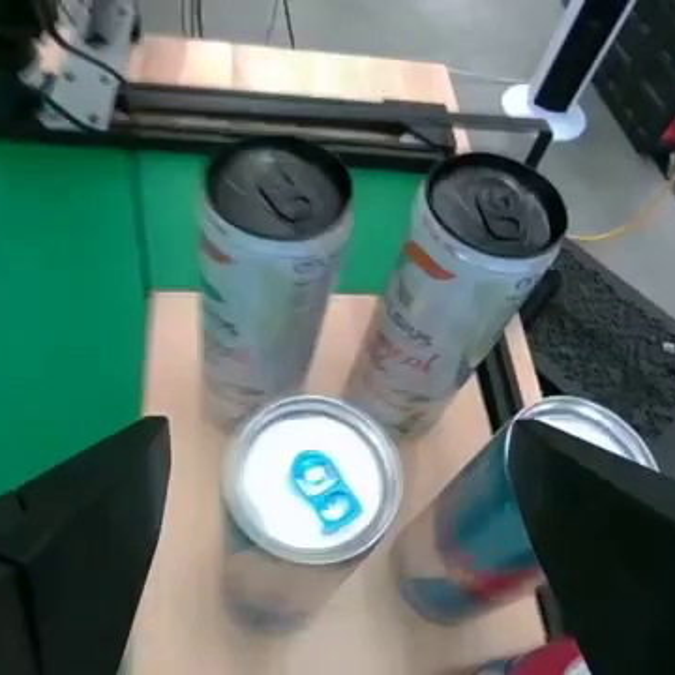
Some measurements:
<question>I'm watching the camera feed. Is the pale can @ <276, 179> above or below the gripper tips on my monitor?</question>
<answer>above</answer>
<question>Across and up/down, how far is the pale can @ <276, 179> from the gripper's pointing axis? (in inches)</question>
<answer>left: 0.6 inches and up: 1.3 inches</answer>
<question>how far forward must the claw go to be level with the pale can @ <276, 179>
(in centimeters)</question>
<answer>about 13.5 centimeters</answer>
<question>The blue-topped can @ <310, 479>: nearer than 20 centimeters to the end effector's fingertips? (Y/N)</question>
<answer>Y</answer>
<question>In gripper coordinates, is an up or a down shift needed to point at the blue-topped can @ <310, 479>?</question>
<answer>down</answer>
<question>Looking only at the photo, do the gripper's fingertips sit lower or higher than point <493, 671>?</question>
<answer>higher</answer>
